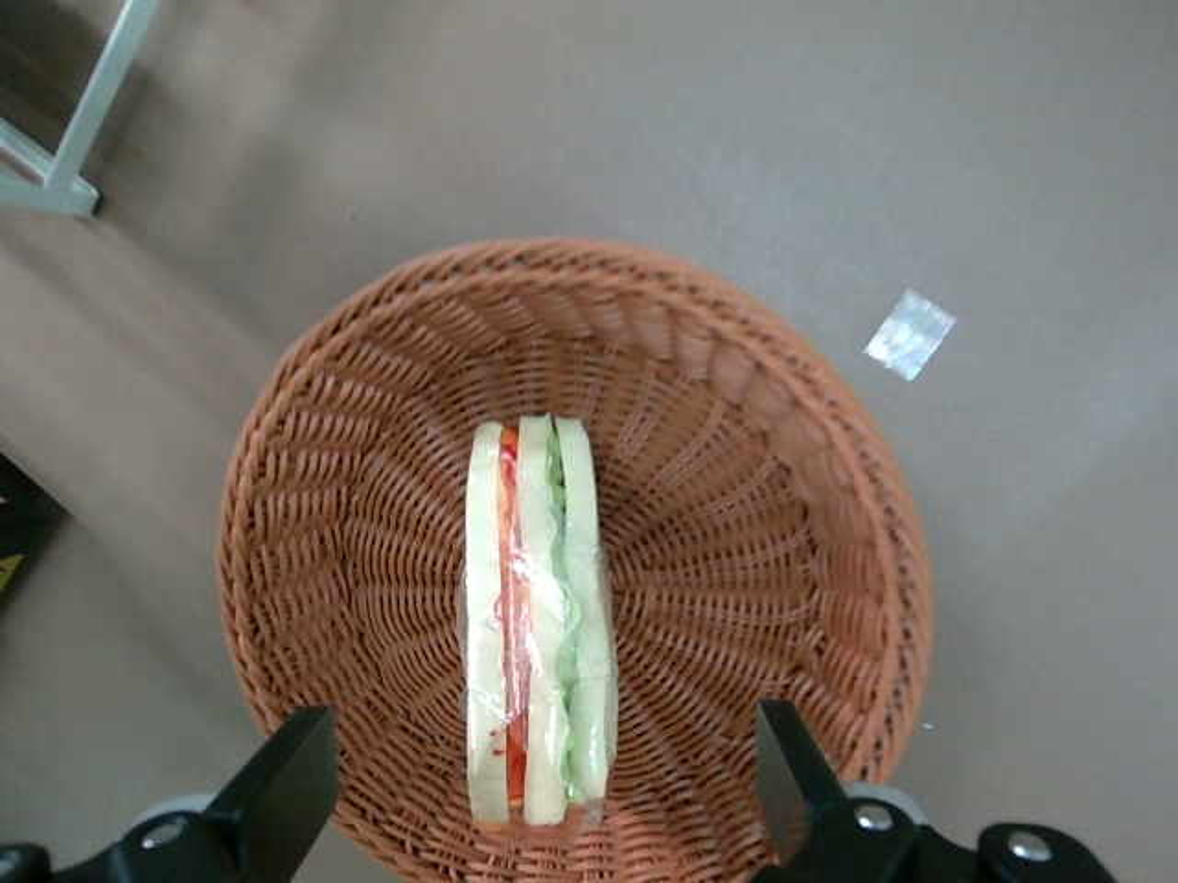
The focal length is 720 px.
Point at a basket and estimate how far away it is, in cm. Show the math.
Location: (773, 536)
Edge pixels: (219, 561), (924, 561)
Span in pixels = 924 - 219 = 705 px
Real span: about 28.9 cm
Depth = focal length * real span / span in pixels = 720 * 28.9 / 705 = 29.5 cm
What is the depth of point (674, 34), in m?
0.30
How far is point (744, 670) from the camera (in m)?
0.32
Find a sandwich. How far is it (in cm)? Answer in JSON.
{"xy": [534, 628], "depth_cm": 24.9}
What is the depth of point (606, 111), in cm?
30.7
